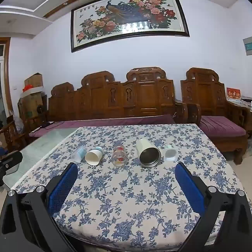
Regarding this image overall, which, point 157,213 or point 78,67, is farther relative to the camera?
point 78,67

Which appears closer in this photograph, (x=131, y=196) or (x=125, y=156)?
(x=131, y=196)

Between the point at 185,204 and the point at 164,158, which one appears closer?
the point at 185,204

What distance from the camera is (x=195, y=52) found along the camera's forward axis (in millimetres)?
1212

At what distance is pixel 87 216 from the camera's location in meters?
0.261

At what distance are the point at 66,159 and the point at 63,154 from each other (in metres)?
0.068

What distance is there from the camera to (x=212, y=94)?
1.270 metres

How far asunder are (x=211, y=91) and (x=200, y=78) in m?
0.229

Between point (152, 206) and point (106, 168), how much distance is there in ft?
0.843

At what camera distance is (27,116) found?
1562 millimetres

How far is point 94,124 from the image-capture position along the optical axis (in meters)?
1.430

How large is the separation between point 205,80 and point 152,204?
1.632 m

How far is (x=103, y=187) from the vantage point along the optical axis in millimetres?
375

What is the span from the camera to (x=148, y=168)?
0.453m

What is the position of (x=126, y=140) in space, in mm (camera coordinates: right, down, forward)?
(3, 88, 700)

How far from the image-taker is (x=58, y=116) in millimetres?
1854

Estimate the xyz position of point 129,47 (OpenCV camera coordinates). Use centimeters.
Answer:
(5.2, -108.7, 140.6)
